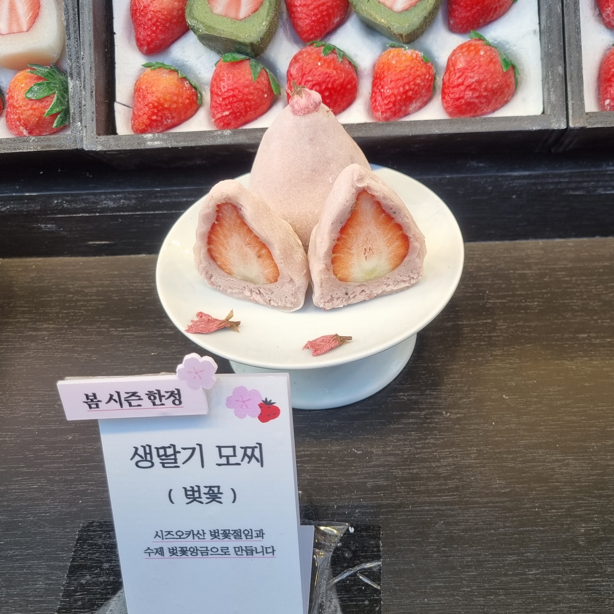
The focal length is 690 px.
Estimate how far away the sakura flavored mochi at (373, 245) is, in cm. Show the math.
Edges: (355, 163), (355, 303)
Actual span ≈ 6.5 cm
Span in the image = 303 - 163 = 140 px
Distance = focal length × actual span / span in the image = 690 × 6.5 / 140 = 32.0 cm
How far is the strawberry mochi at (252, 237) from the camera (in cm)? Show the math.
Edges: (236, 180), (237, 298)
Actual span ≈ 5.6 cm
Span in the image = √((237 - 236)² + (298 - 180)²) = 118 px
Distance = focal length × actual span / span in the image = 690 × 5.6 / 118 = 32.7 cm
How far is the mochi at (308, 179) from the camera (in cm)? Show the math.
Edges: (297, 87), (305, 250)
Actual span ≈ 8.2 cm
Span in the image = √((305 - 297)² + (250 - 87)²) = 163 px
Distance = focal length × actual span / span in the image = 690 × 8.2 / 163 = 34.7 cm
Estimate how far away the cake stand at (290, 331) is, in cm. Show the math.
Edges: (156, 271), (462, 271)
Actual span ≈ 16.4 cm
Span in the image = 462 - 156 = 306 px
Distance = focal length × actual span / span in the image = 690 × 16.4 / 306 = 37.0 cm
